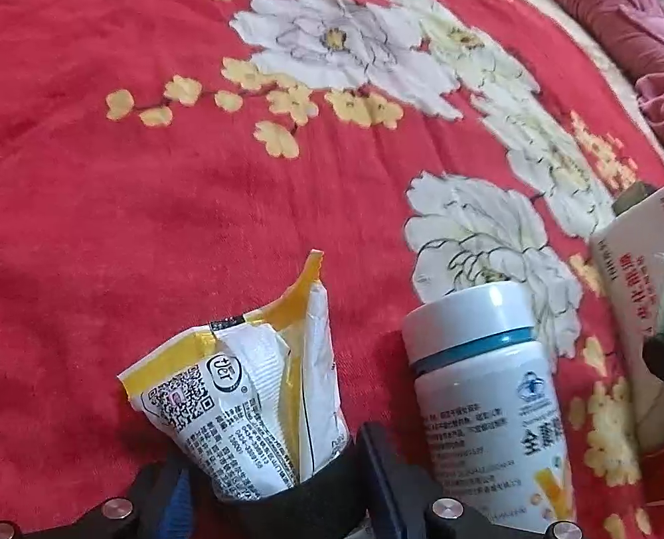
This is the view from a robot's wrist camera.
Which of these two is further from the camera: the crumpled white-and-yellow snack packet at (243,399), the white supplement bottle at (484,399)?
white supplement bottle
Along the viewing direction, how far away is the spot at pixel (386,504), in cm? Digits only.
7.8
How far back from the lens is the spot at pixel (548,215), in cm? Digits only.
22.1
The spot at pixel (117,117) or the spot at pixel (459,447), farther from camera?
spot at pixel (117,117)
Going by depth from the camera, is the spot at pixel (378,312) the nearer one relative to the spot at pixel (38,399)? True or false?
false
